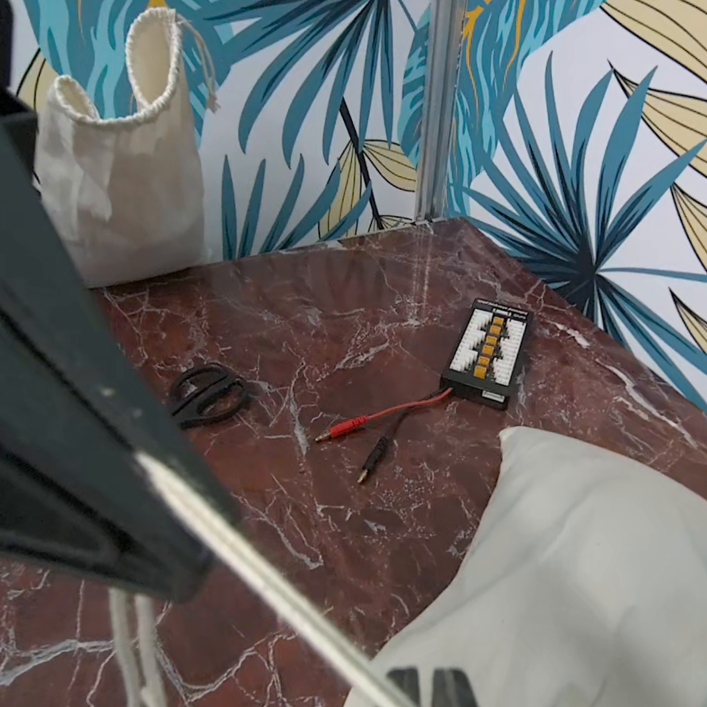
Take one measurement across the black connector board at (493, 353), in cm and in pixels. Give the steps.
Actual span ≈ 6.8 cm
Edge pixels: (458, 341), (523, 363)
Span in pixels = √((523 − 458)² + (363 − 341)²) = 69 px
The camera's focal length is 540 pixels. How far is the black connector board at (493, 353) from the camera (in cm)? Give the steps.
Depth = focal length × actual span ÷ span in pixels = 540 × 6.8 ÷ 69 = 53.2 cm
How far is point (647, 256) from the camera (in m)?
0.549
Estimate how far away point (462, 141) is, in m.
0.746
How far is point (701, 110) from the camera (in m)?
0.467
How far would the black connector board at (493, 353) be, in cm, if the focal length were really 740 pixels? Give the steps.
Depth = focal length × actual span ÷ span in pixels = 740 × 6.8 ÷ 69 = 72.9 cm
